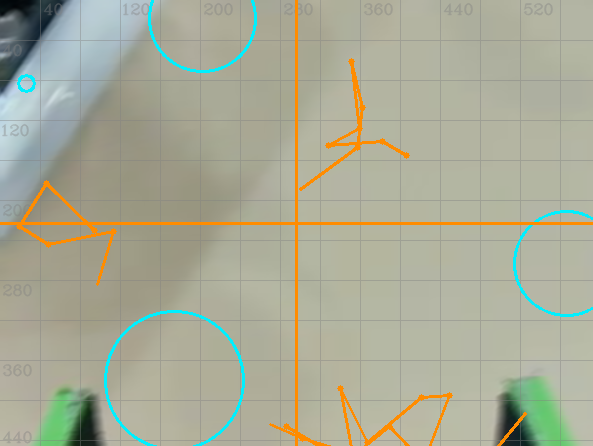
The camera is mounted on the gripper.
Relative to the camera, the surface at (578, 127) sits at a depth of 0.390 metres.
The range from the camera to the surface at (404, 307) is 0.390 metres.
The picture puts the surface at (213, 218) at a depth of 0.399 metres.
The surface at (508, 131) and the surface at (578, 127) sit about 0.042 metres from each other.
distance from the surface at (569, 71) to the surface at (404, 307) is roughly 0.167 metres
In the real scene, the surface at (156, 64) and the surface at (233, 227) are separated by 0.106 metres, point to point.
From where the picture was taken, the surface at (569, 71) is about 0.391 metres away.
